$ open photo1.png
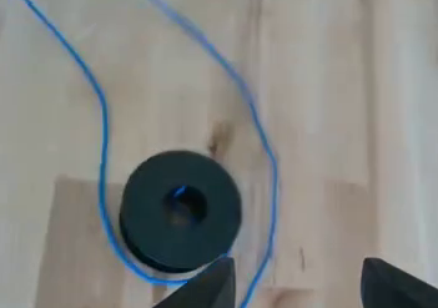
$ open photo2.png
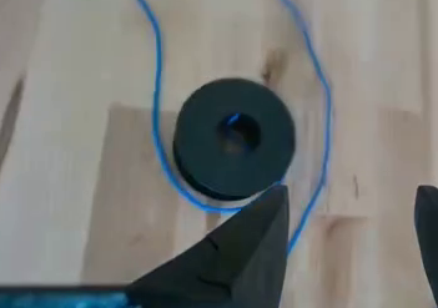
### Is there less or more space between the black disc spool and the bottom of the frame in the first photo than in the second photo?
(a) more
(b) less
(b)

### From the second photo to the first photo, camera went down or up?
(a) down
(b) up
(b)

